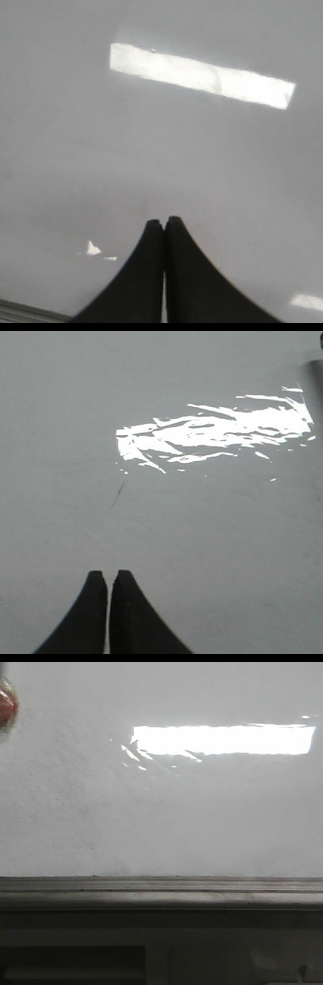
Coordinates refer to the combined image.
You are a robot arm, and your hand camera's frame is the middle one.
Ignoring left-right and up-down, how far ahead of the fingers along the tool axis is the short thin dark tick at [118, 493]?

3.9 in.

